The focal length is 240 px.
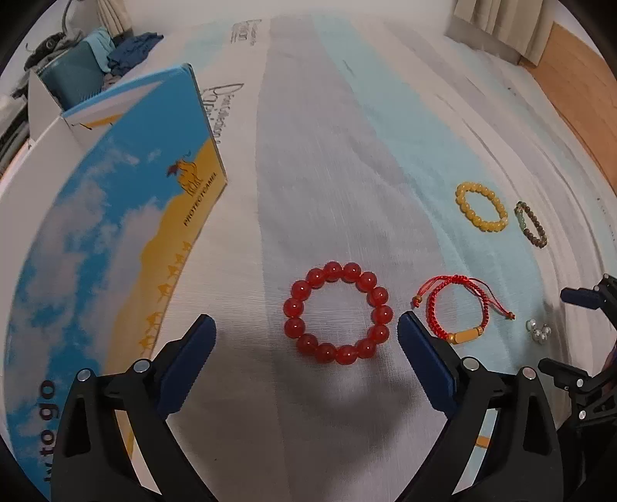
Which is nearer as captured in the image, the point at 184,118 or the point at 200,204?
the point at 184,118

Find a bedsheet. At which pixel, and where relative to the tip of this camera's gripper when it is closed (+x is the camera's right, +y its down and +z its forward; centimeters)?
[328,173], offset (2.1, -11.0, 8.4)

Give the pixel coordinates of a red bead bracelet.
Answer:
(338, 313)

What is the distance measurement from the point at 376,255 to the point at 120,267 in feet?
0.569

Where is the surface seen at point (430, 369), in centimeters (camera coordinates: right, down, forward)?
(4.9, 4.6, 7.7)

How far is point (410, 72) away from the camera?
38.8 centimetres

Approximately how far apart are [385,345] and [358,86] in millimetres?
387

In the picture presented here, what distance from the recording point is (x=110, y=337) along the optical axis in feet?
0.309

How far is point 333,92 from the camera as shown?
30.4 cm

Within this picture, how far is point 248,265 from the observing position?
0.171m

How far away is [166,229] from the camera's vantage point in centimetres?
13.7

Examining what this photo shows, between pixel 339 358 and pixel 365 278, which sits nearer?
pixel 339 358

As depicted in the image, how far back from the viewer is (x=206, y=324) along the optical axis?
4.12 inches

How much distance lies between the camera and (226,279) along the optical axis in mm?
165

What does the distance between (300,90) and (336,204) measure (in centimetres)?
23.8

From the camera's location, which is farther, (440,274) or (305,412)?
(440,274)

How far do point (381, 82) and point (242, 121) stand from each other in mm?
278

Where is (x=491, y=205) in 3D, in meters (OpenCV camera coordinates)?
(0.212, -0.056, 0.208)

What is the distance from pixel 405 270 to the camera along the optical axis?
172mm
